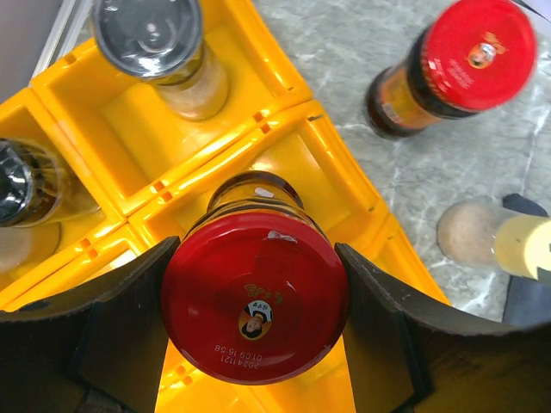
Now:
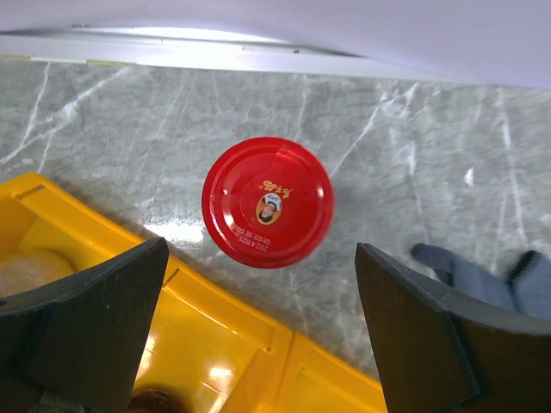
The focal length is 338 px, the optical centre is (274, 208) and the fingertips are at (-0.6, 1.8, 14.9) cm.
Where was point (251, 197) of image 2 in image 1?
[472, 41]
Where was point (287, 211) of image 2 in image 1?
[493, 64]
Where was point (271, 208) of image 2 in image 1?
[482, 56]
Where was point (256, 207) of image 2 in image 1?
[470, 49]
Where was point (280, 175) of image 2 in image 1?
[503, 33]
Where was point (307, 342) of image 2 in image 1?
[397, 224]
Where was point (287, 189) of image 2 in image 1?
[504, 48]
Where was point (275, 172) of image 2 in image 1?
[500, 29]
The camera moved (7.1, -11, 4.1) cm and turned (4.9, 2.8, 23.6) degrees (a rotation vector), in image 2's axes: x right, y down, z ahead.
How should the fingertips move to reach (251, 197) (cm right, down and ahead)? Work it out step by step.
In image 1: (472, 41)
Lens distortion: small
Corrected for the turn = (472, 41) rotated by (-4.9, -2.8, -23.6) degrees = (371, 21)
Parallax in y = 21 - 197 = -176 px
Pixels from centre = 21 - 208 = -187 px
Depth = (focal length * move down - pixels from centre * move ahead) / parallax = (338 * (-11) - (-187) * 4.1) / (-176) = (-3718 - (-766.7)) / (-176) = -2951.3 / (-176) = 16.8 cm
Right of the camera = (x - centre x) * depth / focal length = (251 - 274) * 16.8 / 338 = -1.1 cm
Down from the camera = (y - centre y) * depth / focal length = (197 - 208) * 16.8 / 338 = -0.5 cm
From the fingertips = (right, down, depth) - fingertips = (-1.1, -0.5, 16.8) - (-0.6, 1.8, 14.9) = (-0.5, -2.3, 1.9) cm
Is that point where the fingertips would close? no
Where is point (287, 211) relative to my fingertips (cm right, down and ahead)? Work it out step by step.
In image 1: (493, 64)
Lens distortion: small
Corrected for the turn = (493, 64) rotated by (-4.9, -2.8, -23.6) degrees = (398, 33)
Parallax in y = 33 - 211 = -178 px
Pixels from centre = 33 - 208 = -175 px
Depth = (focal length * move down - pixels from centre * move ahead) / parallax = (338 * (-11) - (-175) * 4.1) / (-178) = (-3718 - (-717.5)) / (-178) = -3000.5 / (-178) = 16.9 cm
Right of the camera = (x - centre x) * depth / focal length = (287 - 274) * 16.9 / 338 = 0.6 cm
Down from the camera = (y - centre y) * depth / focal length = (211 - 208) * 16.9 / 338 = 0.1 cm
From the fingertips = (right, down, depth) - fingertips = (0.6, 0.1, 16.9) - (-0.6, 1.8, 14.9) = (1.2, -1.7, 2.0) cm
Is that point where the fingertips would close? no
